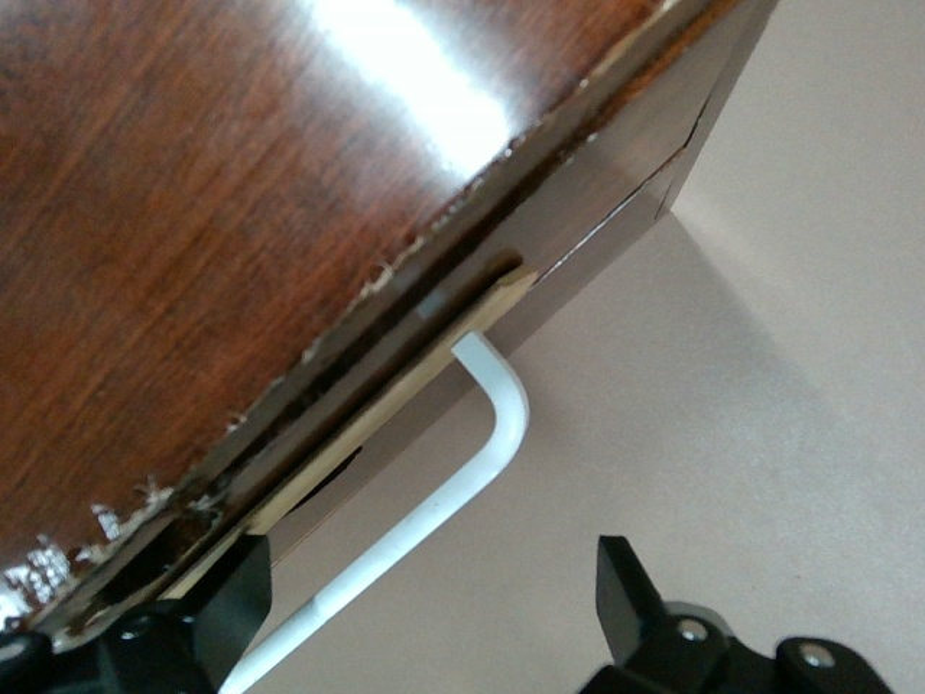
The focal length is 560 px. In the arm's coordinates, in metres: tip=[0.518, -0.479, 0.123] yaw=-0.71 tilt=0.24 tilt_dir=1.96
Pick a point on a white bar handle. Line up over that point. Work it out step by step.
White bar handle: at (473, 350)
Spot straight below the gripper: (502, 475)
Gap right in the picture ≈ 0.019 m, after correcting for the viewing angle (in raw pixels, the point is left of the landing spot)
Gap up in the picture ≈ 0.062 m
Picture right, in the arm's axes = (cos(yaw), sin(yaw)) = (cos(-0.71), sin(-0.71)) = (0.758, -0.652)
Picture up, in the arm's axes = (-sin(yaw), cos(yaw)) = (0.652, 0.758)
Move = gap right * picture right + gap up * picture up = 0.019 * (0.758, -0.652) + 0.062 * (0.652, 0.758) = (0.055, 0.035) m
New position = tip + move = (0.518, -0.479) + (0.055, 0.035) = (0.573, -0.444) m
Length of the move = sqrt(0.055^2 + 0.035^2) = 0.065 m
Lined up before the move (within 0.02 m)? 0.065 >= 0.02, so no
